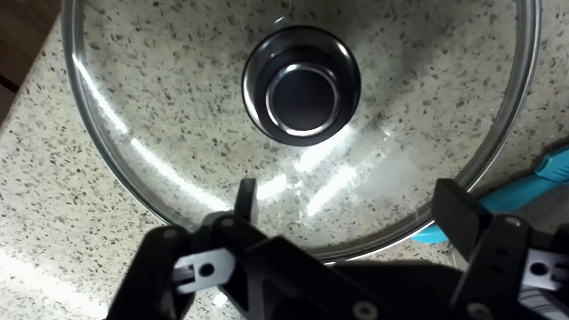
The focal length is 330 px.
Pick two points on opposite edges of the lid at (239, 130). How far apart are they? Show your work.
Real size ≈ 26.6 cm
Edges: (88, 130), (508, 130)
Size in pixels = 508 - 88 = 420 px
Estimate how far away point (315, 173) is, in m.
0.22
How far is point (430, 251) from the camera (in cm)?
24.9
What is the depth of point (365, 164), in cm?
22.1
